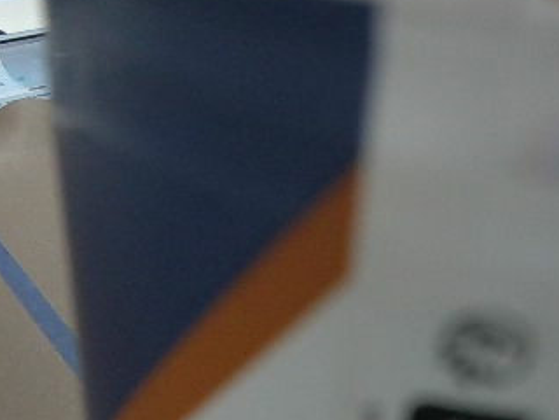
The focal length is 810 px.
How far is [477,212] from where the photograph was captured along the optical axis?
0.430 ft

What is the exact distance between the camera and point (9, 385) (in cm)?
31.7

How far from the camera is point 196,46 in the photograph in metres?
0.164

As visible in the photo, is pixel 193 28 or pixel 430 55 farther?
pixel 193 28

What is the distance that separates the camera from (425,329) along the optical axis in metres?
0.128

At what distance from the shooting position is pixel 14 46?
0.909m

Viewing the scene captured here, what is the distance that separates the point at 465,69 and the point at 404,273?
0.037 meters

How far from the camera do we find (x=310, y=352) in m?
0.134

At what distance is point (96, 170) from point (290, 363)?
3.12 inches

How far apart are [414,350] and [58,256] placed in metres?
0.302

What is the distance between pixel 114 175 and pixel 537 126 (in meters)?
0.094

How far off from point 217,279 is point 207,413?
2.5 cm

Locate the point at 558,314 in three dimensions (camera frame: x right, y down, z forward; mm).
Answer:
(45, 17, 128)

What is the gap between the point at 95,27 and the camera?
0.195 m

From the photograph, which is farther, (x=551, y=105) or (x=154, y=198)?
(x=154, y=198)

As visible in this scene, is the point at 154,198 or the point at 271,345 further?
the point at 154,198

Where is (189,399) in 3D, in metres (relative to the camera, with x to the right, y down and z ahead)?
(-0.017, 0.035, 0.151)

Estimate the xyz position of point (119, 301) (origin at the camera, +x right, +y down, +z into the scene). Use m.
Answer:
(-0.035, 0.020, 0.180)

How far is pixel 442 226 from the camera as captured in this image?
5.17 inches

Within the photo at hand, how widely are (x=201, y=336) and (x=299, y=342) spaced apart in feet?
0.076

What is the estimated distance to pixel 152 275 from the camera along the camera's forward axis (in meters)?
0.166
